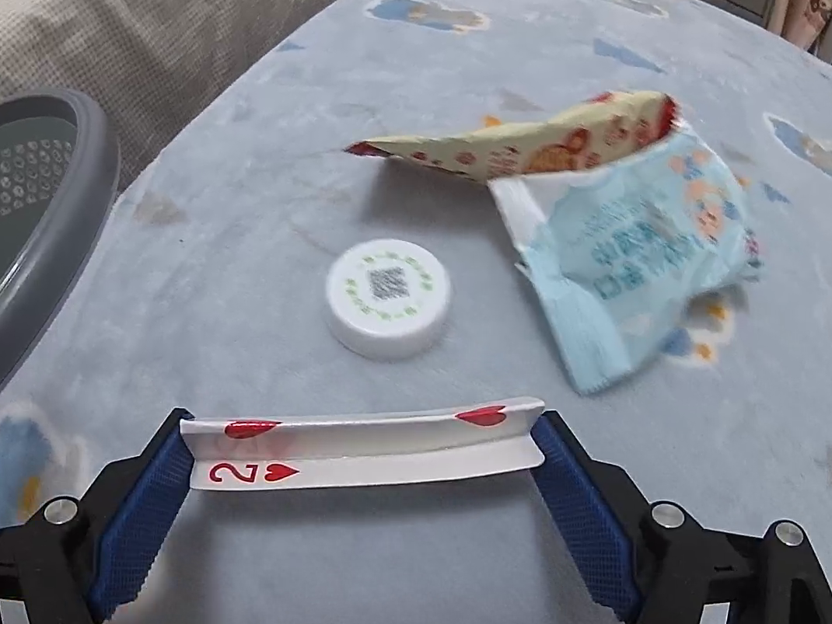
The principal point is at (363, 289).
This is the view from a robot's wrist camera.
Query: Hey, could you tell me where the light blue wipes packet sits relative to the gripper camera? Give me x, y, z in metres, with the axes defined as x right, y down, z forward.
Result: (0.076, -0.014, 0.127)
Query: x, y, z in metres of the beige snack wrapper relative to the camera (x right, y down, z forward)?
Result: (0.082, -0.055, 0.147)
